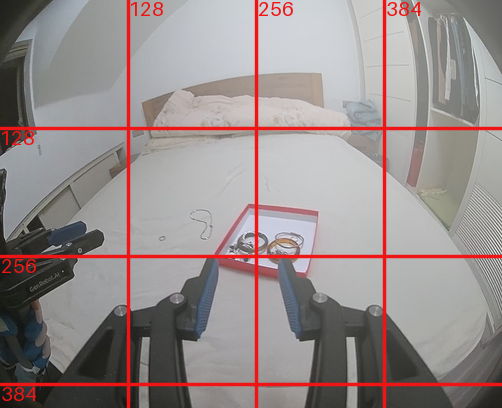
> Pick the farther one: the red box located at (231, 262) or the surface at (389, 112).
The surface at (389, 112).
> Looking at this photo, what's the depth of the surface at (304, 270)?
Approx. 36.7 centimetres.
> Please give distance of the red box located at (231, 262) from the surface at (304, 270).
Approx. 15.2 centimetres.
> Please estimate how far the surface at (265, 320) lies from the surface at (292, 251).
Approx. 16.9 centimetres.
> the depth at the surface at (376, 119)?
Approx. 122.6 centimetres.
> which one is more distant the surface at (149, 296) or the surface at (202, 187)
The surface at (202, 187).
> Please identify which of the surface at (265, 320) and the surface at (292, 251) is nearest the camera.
The surface at (265, 320).
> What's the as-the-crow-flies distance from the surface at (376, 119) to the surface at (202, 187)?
Approx. 151.9 centimetres.
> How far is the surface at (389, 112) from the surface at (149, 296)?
Approx. 182.0 centimetres.
